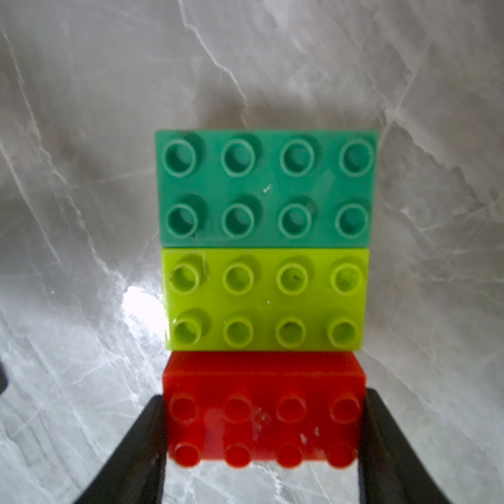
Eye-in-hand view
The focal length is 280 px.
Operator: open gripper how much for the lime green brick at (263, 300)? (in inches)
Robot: 1.2 inches
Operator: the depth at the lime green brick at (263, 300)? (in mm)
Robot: 86 millimetres
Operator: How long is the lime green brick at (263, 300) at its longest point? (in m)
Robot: 0.061 metres
